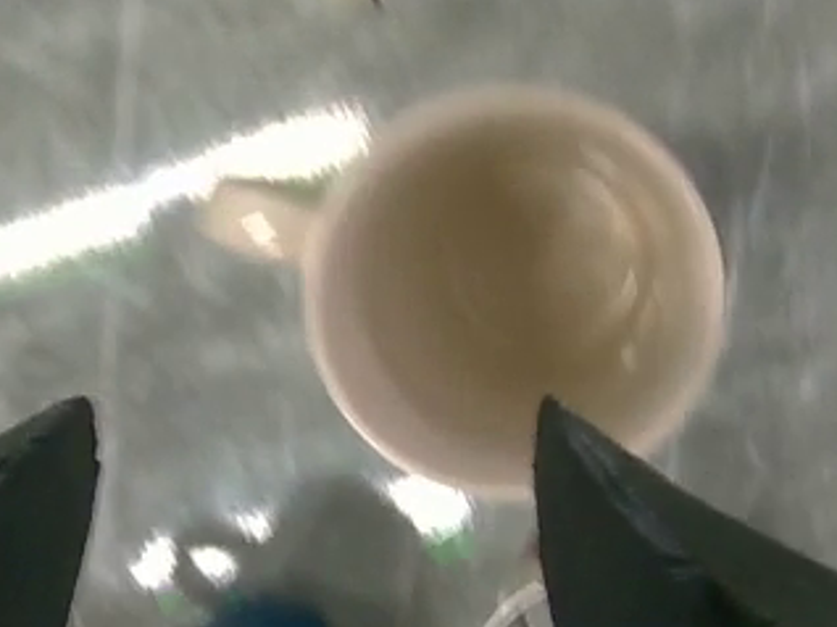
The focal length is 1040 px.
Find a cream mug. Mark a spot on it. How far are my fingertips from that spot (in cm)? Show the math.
Where the fingertips would meet: at (309, 429), depth: about 14.9 cm
Cream mug: at (427, 254), depth: about 25.8 cm
Ahead = object depth - fingertip depth = 25.8 - 14.9 = 10.9 cm
Right of the fingertips: about 2.5 cm
Down from the fingertips: about -3.0 cm
Straight-line distance = sqrt(ahead^2 + right^2 + down^2) = sqrt(10.9^2 + 2.5^2 + (-3.0)^2) = 11.6 cm
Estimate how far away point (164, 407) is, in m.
0.407
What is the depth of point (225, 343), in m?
0.397
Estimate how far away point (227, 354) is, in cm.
39.8
